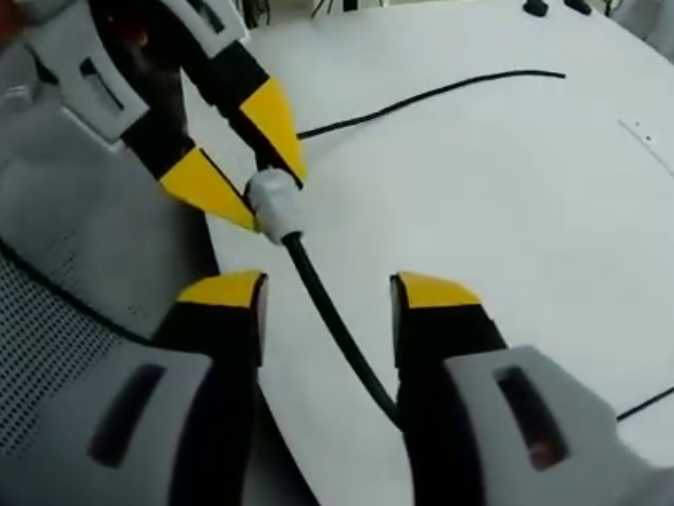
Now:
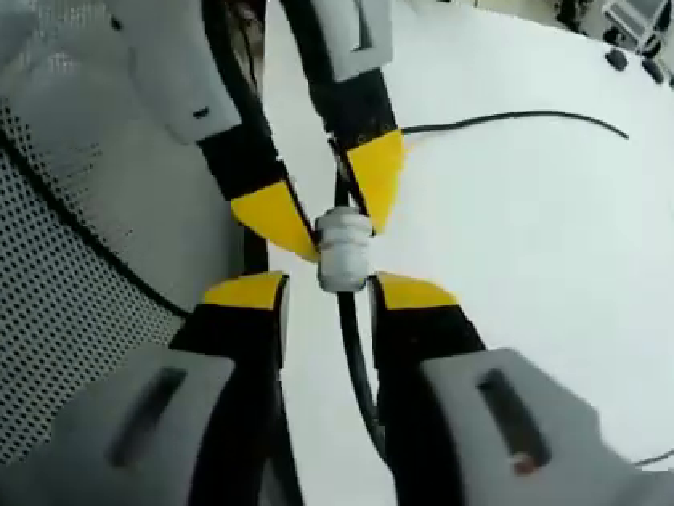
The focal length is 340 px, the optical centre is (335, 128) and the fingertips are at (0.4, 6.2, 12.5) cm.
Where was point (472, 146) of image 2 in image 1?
[405, 128]
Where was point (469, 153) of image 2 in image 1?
[403, 134]
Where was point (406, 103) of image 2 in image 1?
[324, 109]
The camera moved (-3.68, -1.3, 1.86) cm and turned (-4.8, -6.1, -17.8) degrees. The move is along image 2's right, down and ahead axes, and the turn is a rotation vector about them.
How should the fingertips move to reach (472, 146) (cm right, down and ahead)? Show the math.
Same point in image 1: (405, 128)
Lens distortion: too large to triangulate
Depth by eye ≈ 32.8 cm
Right of the camera ≈ 14.1 cm
Down from the camera ≈ 1.9 cm
From the fingertips = (right, down, depth) - fingertips = (14.1, 1.9, 32.8) - (0.4, 6.2, 12.5) = (13.7, -4.3, 20.3) cm
If I closed now, would that point be between the fingertips? no
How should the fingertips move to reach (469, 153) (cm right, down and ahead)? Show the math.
Same point in image 1: (403, 134)
Lens distortion: too large to triangulate
Depth by eye ≈ 32.1 cm
Right of the camera ≈ 13.4 cm
Down from the camera ≈ 2.5 cm
From the fingertips = (right, down, depth) - fingertips = (13.4, 2.5, 32.1) - (0.4, 6.2, 12.5) = (13.0, -3.7, 19.6) cm
If I closed now, would that point be between the fingertips? no
